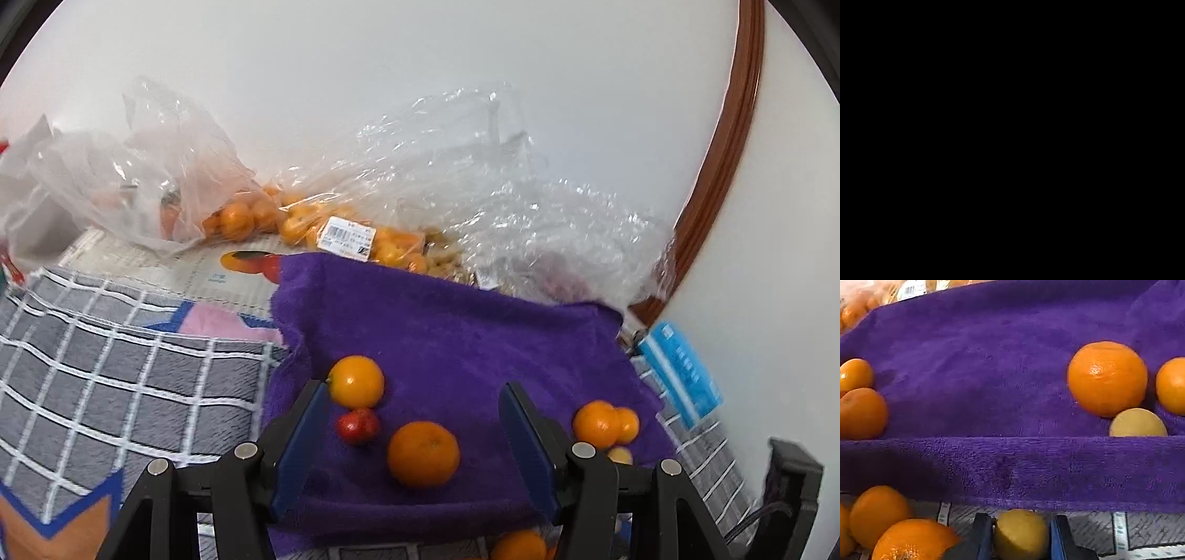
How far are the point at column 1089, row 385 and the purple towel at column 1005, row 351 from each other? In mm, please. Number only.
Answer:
101
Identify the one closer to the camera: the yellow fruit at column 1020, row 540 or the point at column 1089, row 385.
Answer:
yellow fruit at column 1020, row 540
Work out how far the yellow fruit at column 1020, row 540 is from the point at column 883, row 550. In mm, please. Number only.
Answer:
54
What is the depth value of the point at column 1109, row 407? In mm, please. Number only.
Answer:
143
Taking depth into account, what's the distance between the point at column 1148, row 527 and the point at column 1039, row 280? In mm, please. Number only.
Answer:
231
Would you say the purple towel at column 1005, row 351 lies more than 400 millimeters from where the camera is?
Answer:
no
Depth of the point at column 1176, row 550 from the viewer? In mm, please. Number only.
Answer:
102
